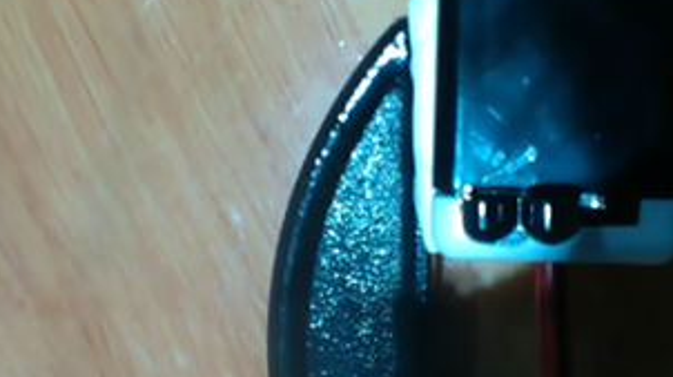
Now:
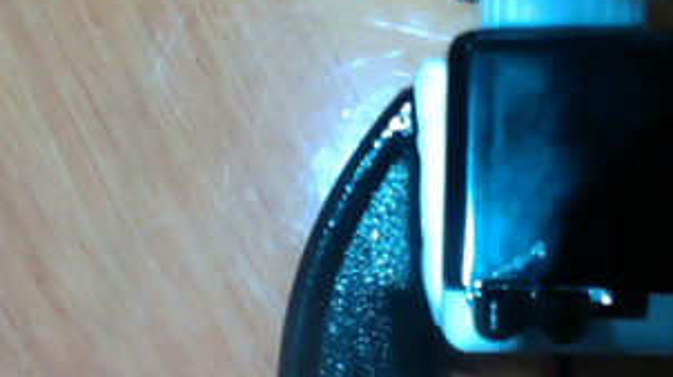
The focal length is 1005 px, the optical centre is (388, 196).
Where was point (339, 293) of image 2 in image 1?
[332, 225]
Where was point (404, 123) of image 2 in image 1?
[398, 50]
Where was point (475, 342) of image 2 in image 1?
[465, 247]
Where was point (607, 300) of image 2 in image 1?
[598, 204]
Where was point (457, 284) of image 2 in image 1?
[447, 189]
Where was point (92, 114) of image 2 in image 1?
[87, 42]
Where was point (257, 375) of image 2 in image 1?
[249, 307]
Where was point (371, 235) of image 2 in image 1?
[364, 166]
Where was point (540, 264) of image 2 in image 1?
[530, 169]
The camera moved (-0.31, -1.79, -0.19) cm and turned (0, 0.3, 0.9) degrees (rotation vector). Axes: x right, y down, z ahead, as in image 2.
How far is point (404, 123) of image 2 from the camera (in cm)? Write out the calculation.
In image 1: (398, 50)
Lens distortion: small
Corrected for the turn = (398, 50) rotated by (0, -0.3, -0.9) degrees = (390, 50)
Parallax in y = 50 - 123 = -73 px
Pixels from centre = 50 - 196 = -146 px
Depth = (focal length * move down - pixels from centre * move ahead) / parallax = (1005 * (-1.79) - (-146) * (-0.19)) / (-73) = (-1798.95 - 27.74) / (-73) = -1826.69 / (-73) = 25.0 cm
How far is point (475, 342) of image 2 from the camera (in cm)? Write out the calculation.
In image 1: (465, 247)
Lens distortion: small
Corrected for the turn = (465, 247) rotated by (0, -0.3, -0.9) degrees = (461, 246)
Parallax in y = 246 - 342 = -96 px
Pixels from centre = 246 - 196 = 50 px
Depth = (focal length * move down - pixels from centre * move ahead) / parallax = (1005 * (-1.79) - 50 * (-0.19)) / (-96) = (-1798.95 - (-9.5)) / (-96) = -1789.45 / (-96) = 18.6 cm
